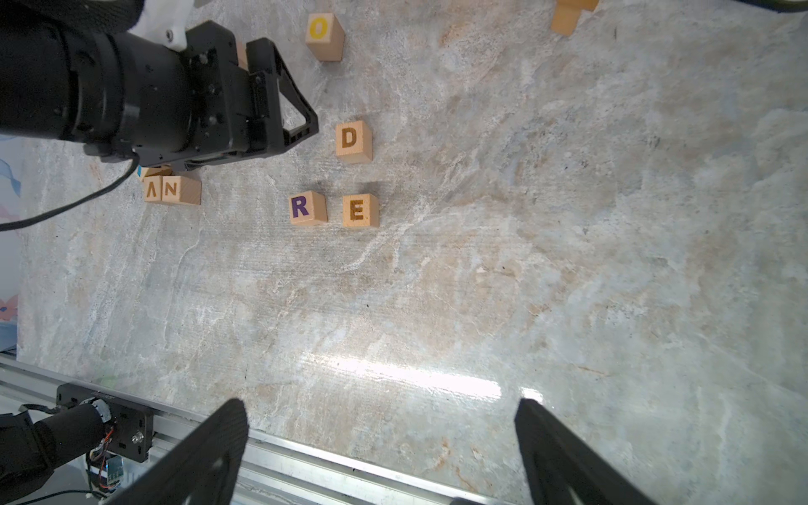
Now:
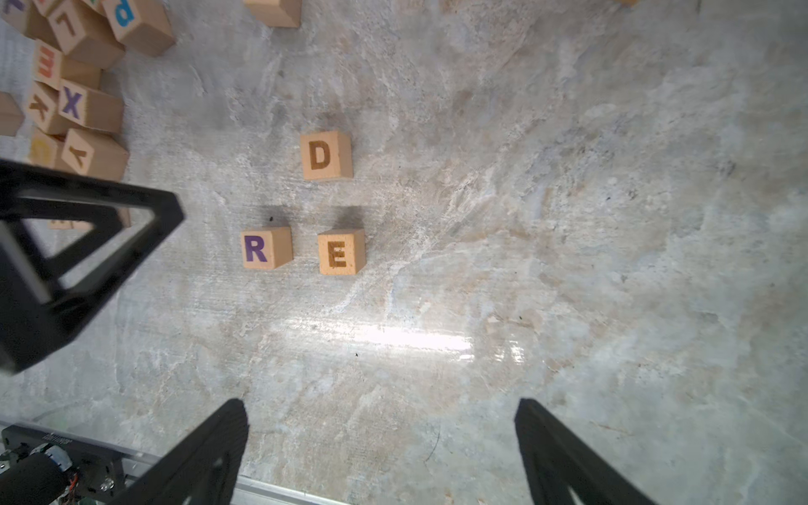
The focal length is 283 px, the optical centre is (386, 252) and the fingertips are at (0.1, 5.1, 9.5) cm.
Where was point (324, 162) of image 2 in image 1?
[352, 142]
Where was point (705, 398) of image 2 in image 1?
[669, 337]
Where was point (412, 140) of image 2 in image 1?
[417, 131]
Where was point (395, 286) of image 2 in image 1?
[401, 244]
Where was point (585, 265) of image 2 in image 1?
[553, 221]
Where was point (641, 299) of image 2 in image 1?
[601, 247]
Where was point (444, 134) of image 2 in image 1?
[440, 126]
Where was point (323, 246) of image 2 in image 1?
[347, 204]
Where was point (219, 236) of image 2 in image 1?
[266, 209]
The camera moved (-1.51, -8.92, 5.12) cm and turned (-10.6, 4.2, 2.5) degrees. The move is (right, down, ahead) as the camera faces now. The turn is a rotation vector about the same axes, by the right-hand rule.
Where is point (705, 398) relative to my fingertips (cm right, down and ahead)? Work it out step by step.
Same point in image 1: (669, 337)
Lens distortion: small
Corrected for the turn = (669, 337) rotated by (10.6, -4.2, -2.5) degrees = (624, 268)
Shift in y = 268 − 398 = -130 px
Pixels from centre = 268 − 252 = 16 px
Depth = (focal length × move down − pixels from centre × move ahead) / shift = (283 × (-8.92) − 16 × 5.12) / (-130) = (-2524.36 − 81.92) / (-130) = -2606.28 / (-130) = 20.0 cm
Right of the camera ≈ 22.6 cm
Down from the camera ≈ 9.6 cm
Offset = (right, down, depth) − fingertips = (22.6, 9.6, 20.0) − (0.1, 5.1, 9.5) = (22.5, 4.5, 10.5) cm
If I closed now, would that point be between the fingertips? no
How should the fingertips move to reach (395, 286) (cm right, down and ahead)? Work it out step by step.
Same point in image 1: (401, 244)
Lens distortion: small
Corrected for the turn = (401, 244) rotated by (10.6, -4.2, -2.5) degrees = (379, 191)
Shift in y = 191 − 286 = -95 px
Pixels from centre = 191 − 252 = -61 px
Depth = (focal length × move down − pixels from centre × move ahead) / shift = (283 × (-8.92) − (-61) × 5.12) / (-95) = (-2524.36 − (-312.32)) / (-95) = -2212.04 / (-95) = 23.3 cm
Right of the camera ≈ 0.8 cm
Down from the camera ≈ 2.6 cm
Offset = (right, down, depth) − fingertips = (0.8, 2.6, 23.3) − (0.1, 5.1, 9.5) = (0.7, -2.5, 13.8) cm
If I closed now, would that point be between the fingertips? no
